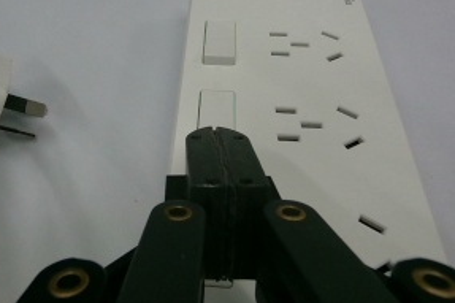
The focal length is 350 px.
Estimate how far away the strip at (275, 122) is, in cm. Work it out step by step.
Actual size ≈ 8.3 cm
Edges: (176, 120), (401, 126)
Size in the image = sqrt((401 - 176)^2 + (126 - 120)^2) = 225 px
Distance = focal length * actual size / size in the image = 350 * 8.3 / 225 = 12.9 cm
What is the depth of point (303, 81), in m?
0.139
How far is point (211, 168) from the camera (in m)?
0.081
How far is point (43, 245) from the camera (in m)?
0.130
